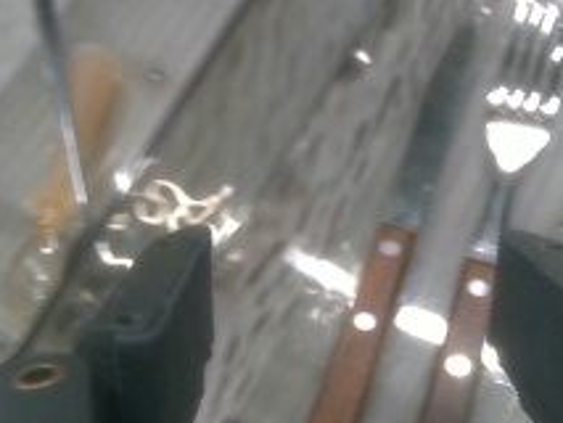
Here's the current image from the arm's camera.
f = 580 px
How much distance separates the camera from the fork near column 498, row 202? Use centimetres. 21.2 cm
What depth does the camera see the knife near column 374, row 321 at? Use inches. 8.0 in
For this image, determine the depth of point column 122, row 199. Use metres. 0.155 m
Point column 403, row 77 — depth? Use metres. 0.209 m
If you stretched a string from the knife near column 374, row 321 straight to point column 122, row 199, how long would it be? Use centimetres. 9.8 cm
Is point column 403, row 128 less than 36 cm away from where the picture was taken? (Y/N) Y
